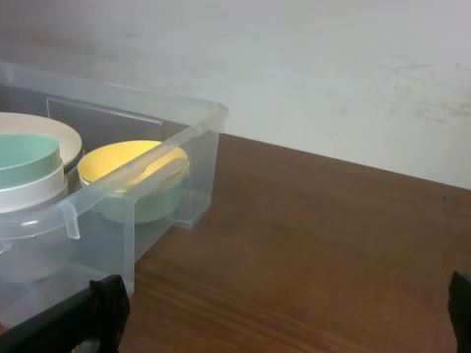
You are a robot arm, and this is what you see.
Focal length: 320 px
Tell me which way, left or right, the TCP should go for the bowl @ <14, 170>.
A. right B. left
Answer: B.
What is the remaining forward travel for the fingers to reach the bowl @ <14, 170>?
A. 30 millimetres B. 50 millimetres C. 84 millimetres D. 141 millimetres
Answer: D.
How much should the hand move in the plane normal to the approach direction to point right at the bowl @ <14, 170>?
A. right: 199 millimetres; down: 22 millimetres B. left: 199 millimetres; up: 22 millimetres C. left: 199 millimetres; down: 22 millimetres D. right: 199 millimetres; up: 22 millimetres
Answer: C.
